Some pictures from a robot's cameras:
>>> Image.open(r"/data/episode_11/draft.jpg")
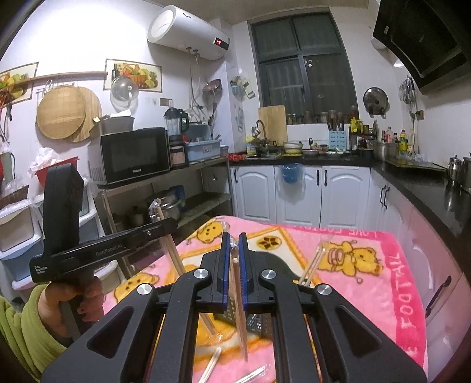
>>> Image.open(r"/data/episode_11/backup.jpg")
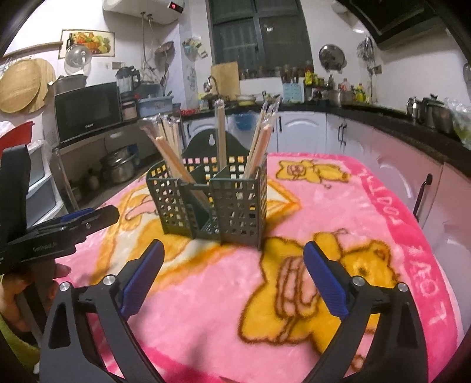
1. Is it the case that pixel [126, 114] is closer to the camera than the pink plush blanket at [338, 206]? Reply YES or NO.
NO
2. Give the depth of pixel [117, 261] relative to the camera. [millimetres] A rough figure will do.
243 mm
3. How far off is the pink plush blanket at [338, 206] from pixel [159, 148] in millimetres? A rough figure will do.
325 mm
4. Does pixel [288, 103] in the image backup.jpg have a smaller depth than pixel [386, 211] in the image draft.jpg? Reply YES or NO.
NO
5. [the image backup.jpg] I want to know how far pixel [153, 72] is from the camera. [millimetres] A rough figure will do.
1463 mm
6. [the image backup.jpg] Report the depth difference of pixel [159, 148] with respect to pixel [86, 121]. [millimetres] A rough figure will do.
-455 mm
